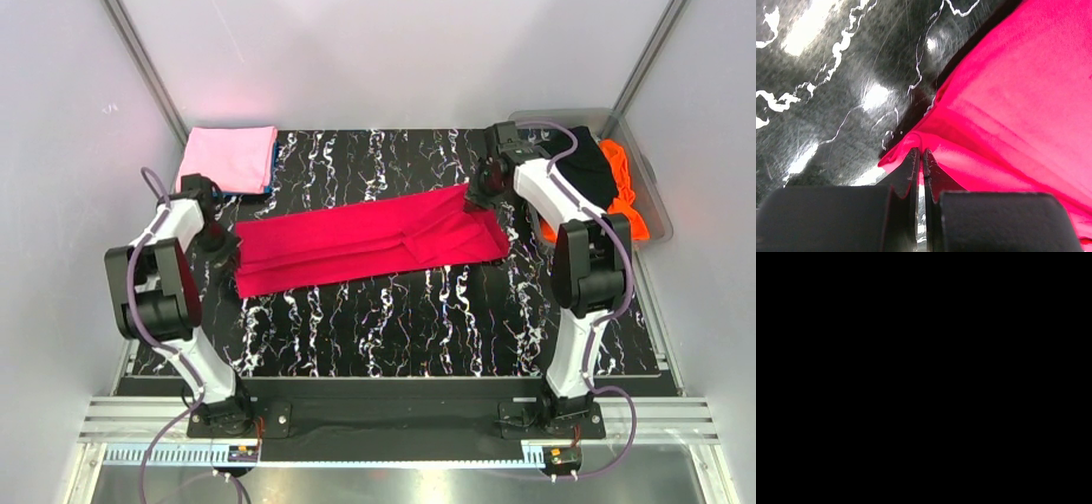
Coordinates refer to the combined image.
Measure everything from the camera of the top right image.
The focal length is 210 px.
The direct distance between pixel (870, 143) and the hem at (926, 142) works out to 5.4 cm.
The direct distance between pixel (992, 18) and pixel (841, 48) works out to 10.2 cm.
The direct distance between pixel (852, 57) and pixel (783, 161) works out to 12.5 cm.
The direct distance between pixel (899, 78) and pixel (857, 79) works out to 3.1 cm.
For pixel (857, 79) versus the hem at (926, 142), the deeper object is the hem at (926, 142).
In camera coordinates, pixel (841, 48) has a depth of 13.5 cm.
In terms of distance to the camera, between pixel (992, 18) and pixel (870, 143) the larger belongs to pixel (870, 143).
